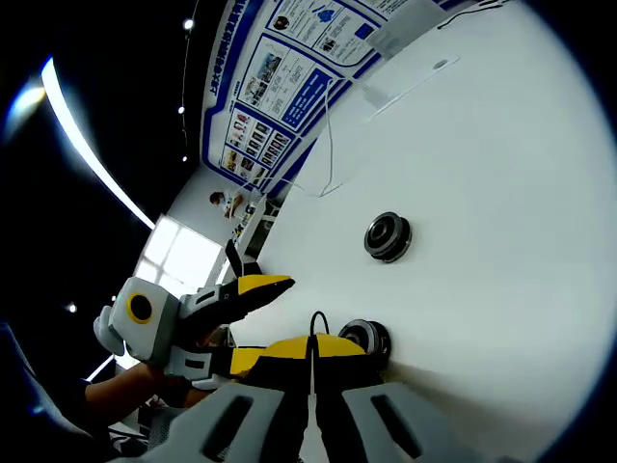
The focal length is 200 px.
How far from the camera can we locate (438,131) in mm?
177

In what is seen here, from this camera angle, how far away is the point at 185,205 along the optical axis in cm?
361.0

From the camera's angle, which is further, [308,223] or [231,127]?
[231,127]

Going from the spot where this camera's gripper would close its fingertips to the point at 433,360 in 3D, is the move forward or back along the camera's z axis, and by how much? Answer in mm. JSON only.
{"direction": "back", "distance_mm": 37}

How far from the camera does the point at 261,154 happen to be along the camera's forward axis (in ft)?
10.293

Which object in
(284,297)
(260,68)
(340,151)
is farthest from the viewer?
(260,68)

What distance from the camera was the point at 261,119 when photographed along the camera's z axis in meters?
2.440

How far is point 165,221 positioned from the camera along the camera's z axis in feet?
11.098

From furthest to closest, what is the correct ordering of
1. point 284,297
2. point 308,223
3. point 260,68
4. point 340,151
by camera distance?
1. point 260,68
2. point 340,151
3. point 308,223
4. point 284,297

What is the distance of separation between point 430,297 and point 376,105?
416 millimetres

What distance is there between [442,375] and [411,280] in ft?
0.246

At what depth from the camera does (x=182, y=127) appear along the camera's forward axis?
2.636 meters

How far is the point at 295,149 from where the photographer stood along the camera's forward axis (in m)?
2.855

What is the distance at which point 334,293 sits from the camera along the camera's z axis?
21.4cm

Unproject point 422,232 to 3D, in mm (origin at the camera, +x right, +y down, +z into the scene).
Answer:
(89, -5, 147)

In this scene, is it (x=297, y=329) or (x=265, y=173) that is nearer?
(x=297, y=329)

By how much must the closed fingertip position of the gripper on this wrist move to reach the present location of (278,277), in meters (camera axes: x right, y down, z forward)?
(-0.032, -0.030, 0.040)

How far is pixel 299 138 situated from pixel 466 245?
114.50 inches

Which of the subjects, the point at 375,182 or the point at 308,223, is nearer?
the point at 375,182

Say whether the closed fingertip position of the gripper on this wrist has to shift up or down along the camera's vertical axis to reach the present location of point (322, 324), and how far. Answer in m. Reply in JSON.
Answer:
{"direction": "down", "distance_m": 0.027}

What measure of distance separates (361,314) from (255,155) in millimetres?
3535

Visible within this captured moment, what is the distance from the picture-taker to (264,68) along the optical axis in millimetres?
1671

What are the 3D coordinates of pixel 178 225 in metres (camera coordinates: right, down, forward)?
(-2.702, -0.291, 3.492)

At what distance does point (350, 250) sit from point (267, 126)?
114.89 inches

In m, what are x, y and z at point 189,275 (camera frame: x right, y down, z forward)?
(-2.379, 0.692, 3.398)

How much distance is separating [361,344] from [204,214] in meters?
4.300

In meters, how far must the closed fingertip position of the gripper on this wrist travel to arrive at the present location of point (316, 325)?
0.089
